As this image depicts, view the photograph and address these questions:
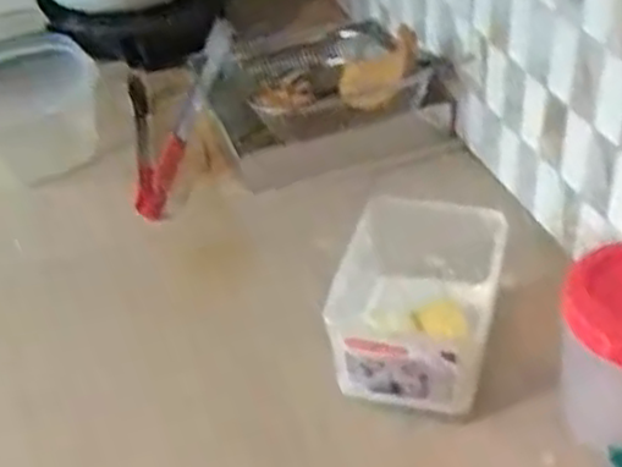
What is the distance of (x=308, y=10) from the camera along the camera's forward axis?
118.4cm

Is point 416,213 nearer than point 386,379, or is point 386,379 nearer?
point 386,379

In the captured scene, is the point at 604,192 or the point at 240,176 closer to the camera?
the point at 604,192

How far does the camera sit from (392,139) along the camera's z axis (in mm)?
955

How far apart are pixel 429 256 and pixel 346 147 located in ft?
0.74

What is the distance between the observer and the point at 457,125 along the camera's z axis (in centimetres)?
96.7

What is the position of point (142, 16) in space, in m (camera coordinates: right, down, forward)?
(-0.220, -0.283, 1.131)

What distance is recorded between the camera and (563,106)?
0.79 meters

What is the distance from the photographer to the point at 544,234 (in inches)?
34.83

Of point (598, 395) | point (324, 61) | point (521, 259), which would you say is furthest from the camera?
point (324, 61)

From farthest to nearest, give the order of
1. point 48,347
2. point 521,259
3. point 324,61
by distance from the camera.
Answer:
point 48,347 → point 324,61 → point 521,259

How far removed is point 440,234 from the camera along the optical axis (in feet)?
2.49

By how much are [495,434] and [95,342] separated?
0.69 meters

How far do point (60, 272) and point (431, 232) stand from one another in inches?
23.67

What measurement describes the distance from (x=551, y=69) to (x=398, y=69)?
0.659ft

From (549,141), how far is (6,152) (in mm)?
599

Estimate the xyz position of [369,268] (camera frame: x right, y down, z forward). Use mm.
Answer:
(53, 32, 776)

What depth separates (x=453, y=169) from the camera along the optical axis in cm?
96.8

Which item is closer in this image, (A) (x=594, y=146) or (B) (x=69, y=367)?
(A) (x=594, y=146)

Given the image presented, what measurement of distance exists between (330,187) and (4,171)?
0.39m

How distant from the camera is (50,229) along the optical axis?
3.724 feet

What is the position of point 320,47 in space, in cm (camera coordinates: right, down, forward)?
(1.3, -25.3, 116.3)

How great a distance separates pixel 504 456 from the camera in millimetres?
661
